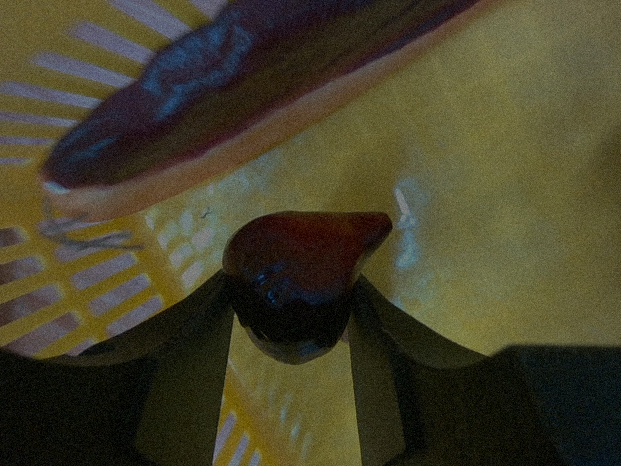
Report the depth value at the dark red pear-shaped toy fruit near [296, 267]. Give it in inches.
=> 4.6 in
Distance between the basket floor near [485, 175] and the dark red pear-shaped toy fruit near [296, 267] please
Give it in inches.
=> 4.9 in
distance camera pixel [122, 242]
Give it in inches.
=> 8.2 in
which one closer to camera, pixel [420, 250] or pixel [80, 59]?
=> pixel [80, 59]
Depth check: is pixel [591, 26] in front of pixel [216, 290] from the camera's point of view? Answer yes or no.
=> no
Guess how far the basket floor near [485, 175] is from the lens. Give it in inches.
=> 7.5 in
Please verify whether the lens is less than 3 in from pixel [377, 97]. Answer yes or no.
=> no
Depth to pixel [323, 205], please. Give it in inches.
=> 8.1 in
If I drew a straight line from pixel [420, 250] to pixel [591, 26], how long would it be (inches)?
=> 5.0 in
